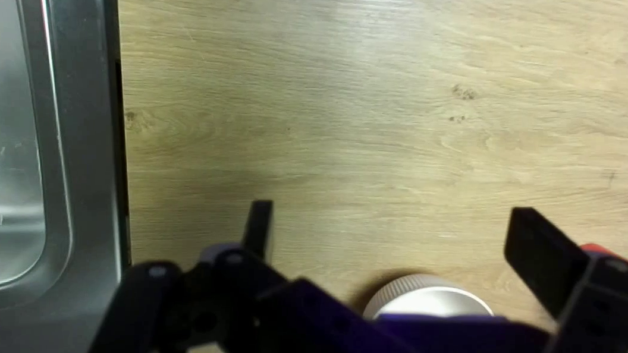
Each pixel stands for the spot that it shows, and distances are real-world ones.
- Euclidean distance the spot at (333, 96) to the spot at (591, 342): 36 cm.
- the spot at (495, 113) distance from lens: 45 cm.
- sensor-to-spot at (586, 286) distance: 10 cm.
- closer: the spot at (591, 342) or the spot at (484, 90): The spot at (591, 342).
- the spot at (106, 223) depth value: 44 cm.
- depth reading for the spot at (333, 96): 42 cm.
